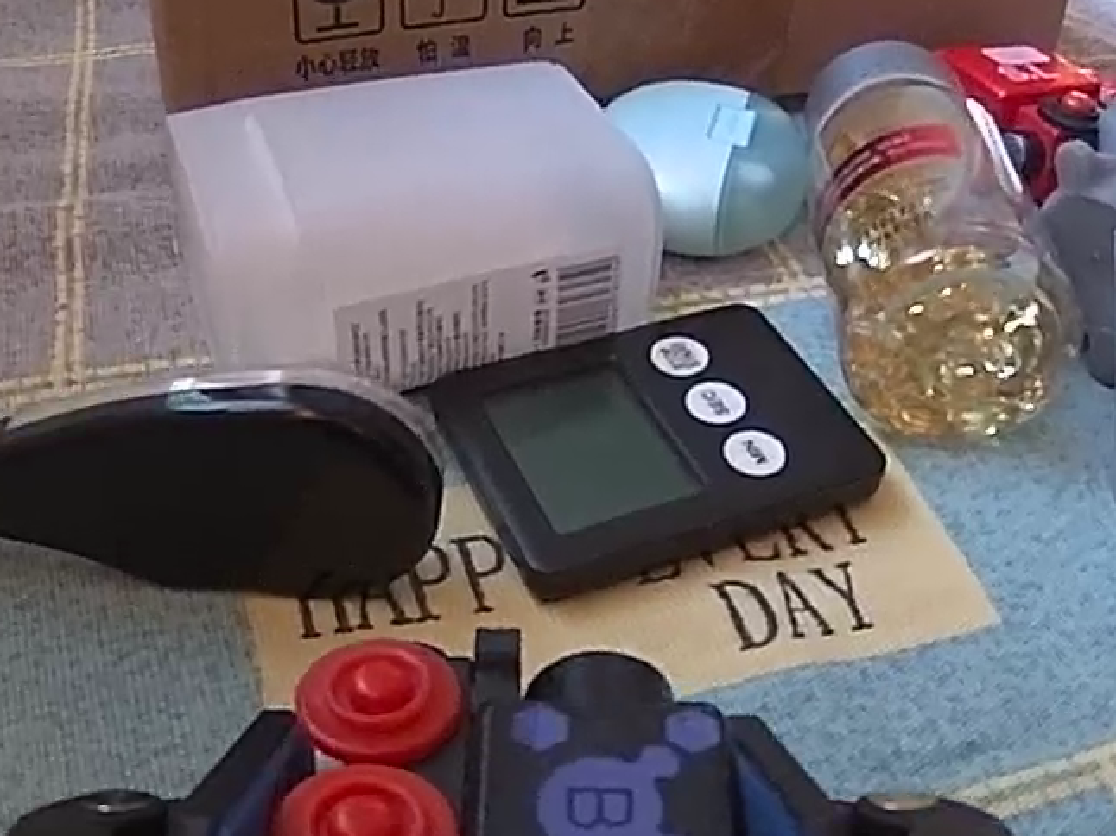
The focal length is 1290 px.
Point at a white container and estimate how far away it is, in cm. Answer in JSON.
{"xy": [410, 211], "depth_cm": 21.9}
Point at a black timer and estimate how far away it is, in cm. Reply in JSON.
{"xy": [660, 444], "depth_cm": 22.2}
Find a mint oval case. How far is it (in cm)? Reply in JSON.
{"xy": [712, 159], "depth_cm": 26.9}
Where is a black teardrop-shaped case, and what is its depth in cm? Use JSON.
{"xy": [185, 487], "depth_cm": 19.1}
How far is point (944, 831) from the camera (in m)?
0.094
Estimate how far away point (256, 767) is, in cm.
12.4
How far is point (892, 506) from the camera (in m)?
0.225
